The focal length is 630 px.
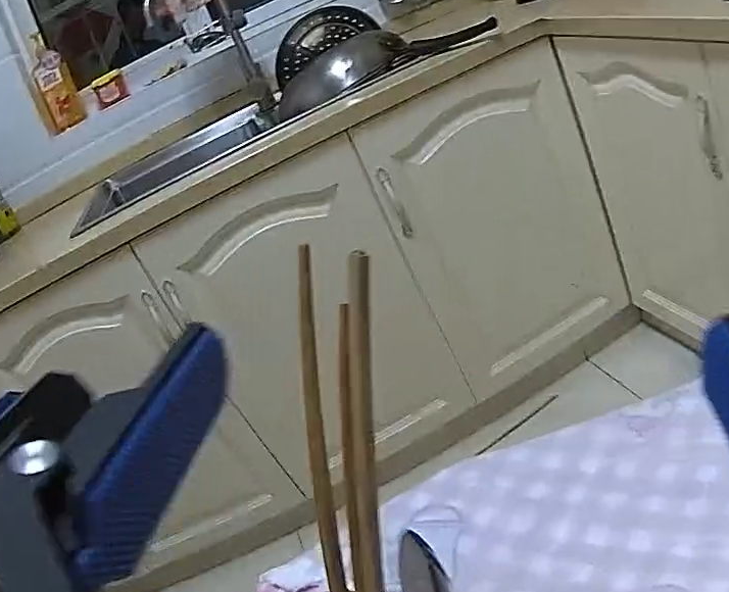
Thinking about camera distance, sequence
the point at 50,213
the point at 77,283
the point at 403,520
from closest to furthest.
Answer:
1. the point at 403,520
2. the point at 77,283
3. the point at 50,213

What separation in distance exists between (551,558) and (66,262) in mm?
956

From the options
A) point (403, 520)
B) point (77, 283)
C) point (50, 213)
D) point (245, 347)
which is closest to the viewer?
point (403, 520)

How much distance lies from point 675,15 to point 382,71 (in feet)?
1.896

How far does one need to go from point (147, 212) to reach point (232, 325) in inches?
10.00

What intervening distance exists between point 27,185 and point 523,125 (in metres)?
1.239

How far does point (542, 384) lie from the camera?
1413 mm

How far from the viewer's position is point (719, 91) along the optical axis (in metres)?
0.749

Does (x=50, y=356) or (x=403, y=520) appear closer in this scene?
(x=403, y=520)

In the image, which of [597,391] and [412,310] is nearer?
[412,310]

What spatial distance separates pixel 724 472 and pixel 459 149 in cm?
91.3

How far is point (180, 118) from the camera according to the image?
1535mm

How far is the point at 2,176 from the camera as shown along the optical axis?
1436mm

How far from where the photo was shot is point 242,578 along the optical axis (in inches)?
51.93

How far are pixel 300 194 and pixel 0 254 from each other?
764 millimetres

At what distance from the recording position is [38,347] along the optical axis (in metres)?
1.063

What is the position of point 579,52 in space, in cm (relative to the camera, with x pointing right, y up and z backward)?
(38.4, 43.2, -102.7)

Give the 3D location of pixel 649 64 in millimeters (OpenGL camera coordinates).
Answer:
(443, 350, -862)

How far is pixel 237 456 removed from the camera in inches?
49.81

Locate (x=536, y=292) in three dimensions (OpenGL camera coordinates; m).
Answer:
(0.361, 0.002, -1.307)

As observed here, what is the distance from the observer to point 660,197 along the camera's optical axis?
3.442 feet

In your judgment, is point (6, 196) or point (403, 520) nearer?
point (403, 520)

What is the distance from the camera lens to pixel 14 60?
1.349 m
